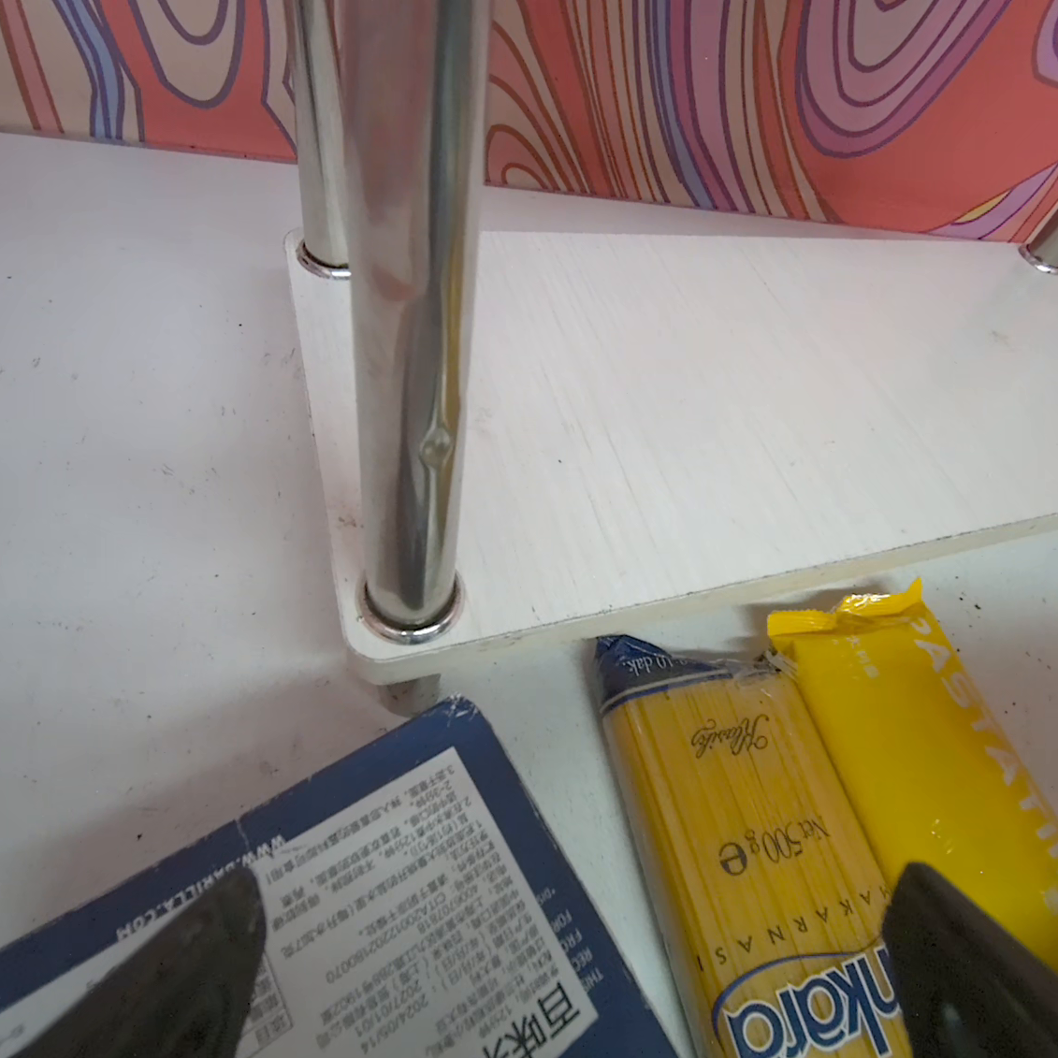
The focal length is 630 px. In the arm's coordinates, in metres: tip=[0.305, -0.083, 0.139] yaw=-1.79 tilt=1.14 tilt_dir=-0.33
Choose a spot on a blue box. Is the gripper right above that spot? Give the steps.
Blue box: at (408, 932)
Going straight down, the gripper lands at: (508, 960)
Error right in the image ≈ -0.022 m
Error up in the image ≈ 0.004 m
Image right, in the arm's axes = (cos(yaw), sin(yaw)) = (cos(-1.79), sin(-1.79)) = (-0.217, -0.976)
Image up, in the arm's axes = (-sin(yaw), cos(yaw)) = (0.976, -0.217)
Move = error right × image right + error up × image up = -0.022 × (-0.217, -0.976) + 0.004 × (0.976, -0.217) = (0.009, 0.021) m
Target = tip + move = (0.305, -0.083) + (0.009, 0.021) = (0.314, -0.062) m
Distance to move = √(0.009² + 0.021²) = 0.023 m
Lined up (within 0.02 m)? 0.023 ≥ 0.02, so no
